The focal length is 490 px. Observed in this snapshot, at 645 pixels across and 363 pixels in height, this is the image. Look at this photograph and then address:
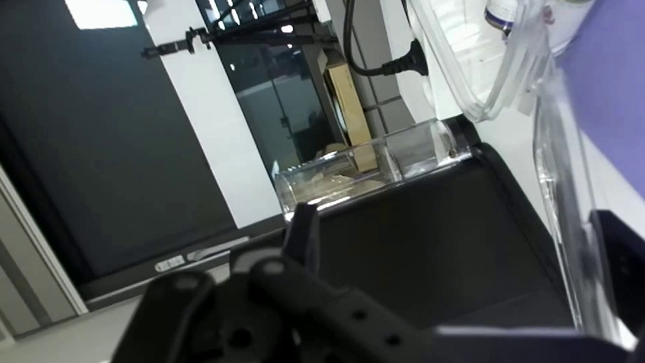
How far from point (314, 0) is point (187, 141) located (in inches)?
36.53

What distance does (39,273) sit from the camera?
2.42 m

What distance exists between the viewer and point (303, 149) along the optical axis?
7.201ft

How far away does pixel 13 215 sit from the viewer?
2.30 m

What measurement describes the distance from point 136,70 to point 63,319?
131.8cm

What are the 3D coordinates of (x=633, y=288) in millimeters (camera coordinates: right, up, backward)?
(82, -29, -125)

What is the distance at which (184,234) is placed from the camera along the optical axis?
92.25 inches

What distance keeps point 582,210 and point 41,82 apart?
2346mm

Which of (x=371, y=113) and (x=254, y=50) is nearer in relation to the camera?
(x=371, y=113)

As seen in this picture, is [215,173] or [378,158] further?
[215,173]

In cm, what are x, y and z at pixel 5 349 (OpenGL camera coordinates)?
(-149.0, -79.0, -246.2)

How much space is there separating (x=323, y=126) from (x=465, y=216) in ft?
5.59

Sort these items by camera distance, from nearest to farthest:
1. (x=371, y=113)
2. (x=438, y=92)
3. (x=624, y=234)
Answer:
(x=624, y=234) < (x=438, y=92) < (x=371, y=113)

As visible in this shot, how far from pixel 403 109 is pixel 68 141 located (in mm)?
1487

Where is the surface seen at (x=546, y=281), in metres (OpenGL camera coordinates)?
(0.191, -0.085, -0.406)

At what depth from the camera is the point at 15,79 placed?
6.894ft

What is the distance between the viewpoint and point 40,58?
2059 millimetres

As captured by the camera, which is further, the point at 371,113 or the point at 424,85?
the point at 371,113

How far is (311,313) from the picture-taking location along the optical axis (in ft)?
0.31

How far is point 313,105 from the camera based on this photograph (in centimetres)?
211.7

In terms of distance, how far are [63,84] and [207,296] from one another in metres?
2.28

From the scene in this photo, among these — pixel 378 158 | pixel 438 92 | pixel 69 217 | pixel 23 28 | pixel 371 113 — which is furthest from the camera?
pixel 69 217

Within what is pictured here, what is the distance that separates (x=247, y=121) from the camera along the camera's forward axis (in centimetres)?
215.1
